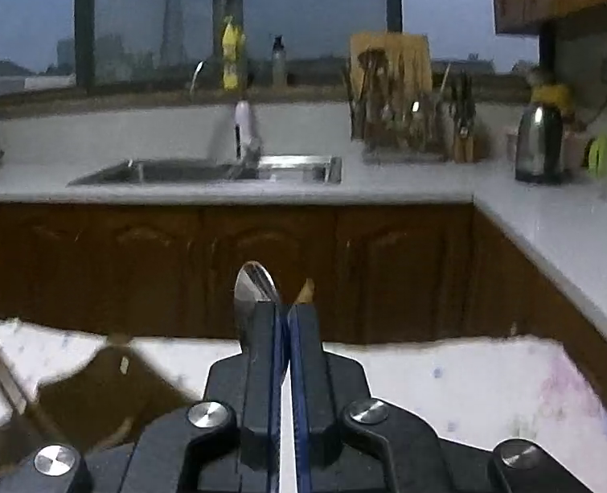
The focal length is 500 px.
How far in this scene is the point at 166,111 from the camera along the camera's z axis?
1683 mm

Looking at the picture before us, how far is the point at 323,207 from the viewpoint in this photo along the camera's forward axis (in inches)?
47.55

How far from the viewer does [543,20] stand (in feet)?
3.89

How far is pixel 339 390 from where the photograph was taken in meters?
0.09

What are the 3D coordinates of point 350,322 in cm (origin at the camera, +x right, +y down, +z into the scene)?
(12.5, 20.0, 129.0)

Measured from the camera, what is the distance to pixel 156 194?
1.22 meters

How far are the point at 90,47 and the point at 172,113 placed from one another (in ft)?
1.82

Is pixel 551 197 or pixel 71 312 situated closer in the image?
pixel 551 197

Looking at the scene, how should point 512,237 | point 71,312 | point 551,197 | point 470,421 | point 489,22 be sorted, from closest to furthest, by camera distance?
point 470,421
point 512,237
point 551,197
point 71,312
point 489,22

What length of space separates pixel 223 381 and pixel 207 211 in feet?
3.81

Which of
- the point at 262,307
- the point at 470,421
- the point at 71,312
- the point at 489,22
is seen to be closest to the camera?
the point at 262,307

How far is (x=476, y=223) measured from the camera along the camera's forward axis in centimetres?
116.5

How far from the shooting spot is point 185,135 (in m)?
1.70

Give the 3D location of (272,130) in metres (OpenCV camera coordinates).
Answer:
(-0.105, -0.402, 1.682)

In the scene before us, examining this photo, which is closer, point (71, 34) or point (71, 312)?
point (71, 312)

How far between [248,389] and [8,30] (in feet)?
7.68

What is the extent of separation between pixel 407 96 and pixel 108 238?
3.291ft

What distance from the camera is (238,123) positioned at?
159.3 cm

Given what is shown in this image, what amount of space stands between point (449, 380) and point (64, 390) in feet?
1.24

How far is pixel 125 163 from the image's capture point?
5.223 ft

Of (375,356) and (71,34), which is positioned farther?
(71,34)

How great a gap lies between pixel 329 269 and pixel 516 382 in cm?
79.6

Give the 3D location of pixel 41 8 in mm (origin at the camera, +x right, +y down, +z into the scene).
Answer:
(-1146, -1011, 1744)
